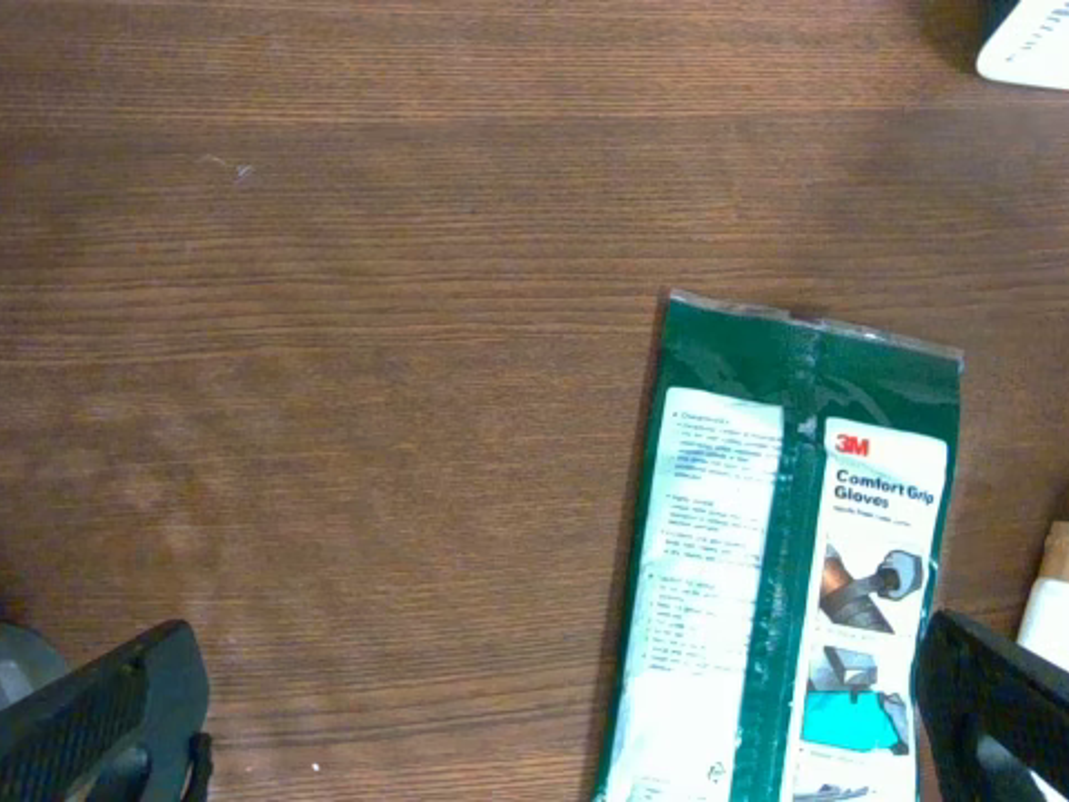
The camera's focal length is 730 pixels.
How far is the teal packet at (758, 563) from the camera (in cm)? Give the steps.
Real size ~ 13.1 cm
Opposite edges: (632, 546), (932, 588)
Size in the image = sqrt((932 - 632)**2 + (588 - 546)**2) = 303 px
Distance from the camera = focal length * real size / size in the image = 730 * 13.1 / 303 = 31.6 cm
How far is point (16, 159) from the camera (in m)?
0.315
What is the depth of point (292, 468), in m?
0.308
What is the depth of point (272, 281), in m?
0.318
